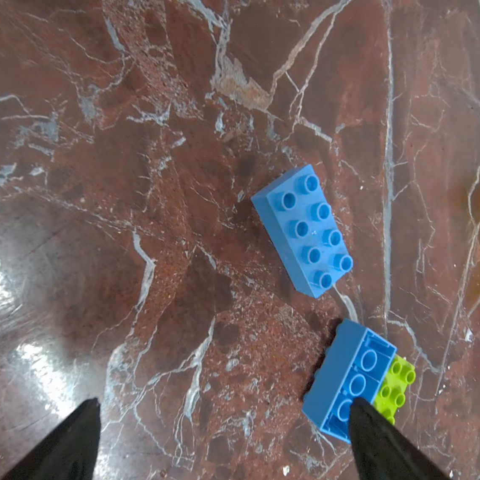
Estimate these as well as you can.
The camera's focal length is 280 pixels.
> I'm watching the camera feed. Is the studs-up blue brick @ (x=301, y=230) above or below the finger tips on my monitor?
Above.
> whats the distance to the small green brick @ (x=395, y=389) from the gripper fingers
15.9 centimeters.
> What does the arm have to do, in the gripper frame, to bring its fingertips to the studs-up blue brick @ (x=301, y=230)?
4.4 centimeters right; 2.9 centimeters up; 8.0 centimeters forward.
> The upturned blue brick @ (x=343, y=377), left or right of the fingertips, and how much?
7.3 centimeters right.
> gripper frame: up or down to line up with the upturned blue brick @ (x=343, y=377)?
Down.
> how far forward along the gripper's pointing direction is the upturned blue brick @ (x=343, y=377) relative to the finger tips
5.8 centimeters.
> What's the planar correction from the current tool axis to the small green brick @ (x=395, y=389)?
12.0 centimeters right; 7.7 centimeters down.
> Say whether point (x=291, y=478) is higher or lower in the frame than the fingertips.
Lower.
